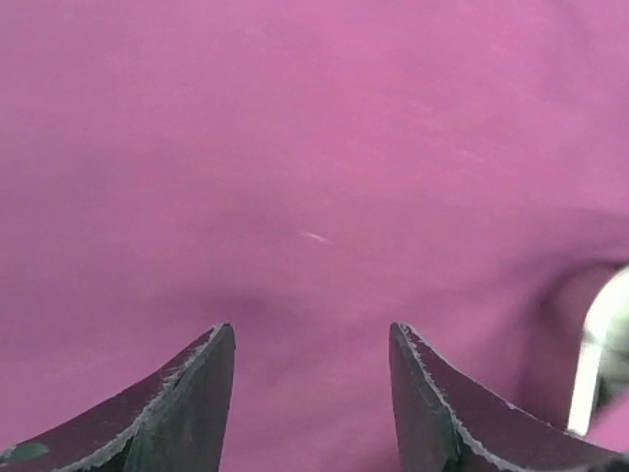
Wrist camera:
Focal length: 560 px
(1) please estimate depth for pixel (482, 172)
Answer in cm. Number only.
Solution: 22.1
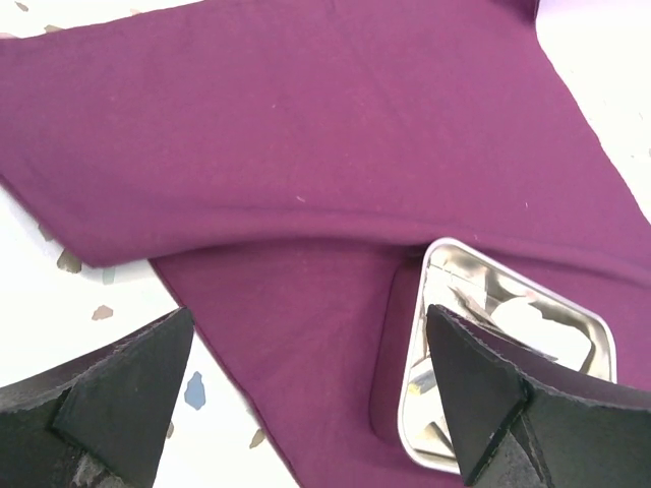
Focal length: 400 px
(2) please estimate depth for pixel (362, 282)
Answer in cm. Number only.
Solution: 30.8
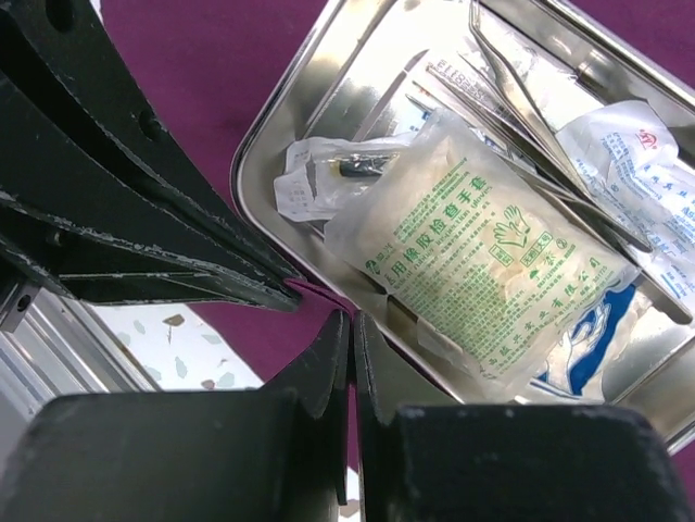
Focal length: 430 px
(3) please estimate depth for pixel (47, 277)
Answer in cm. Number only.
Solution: 13.1
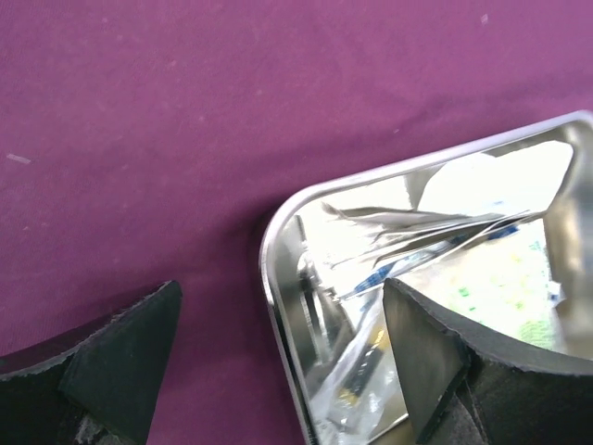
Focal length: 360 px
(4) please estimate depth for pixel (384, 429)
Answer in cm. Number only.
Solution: 20.1
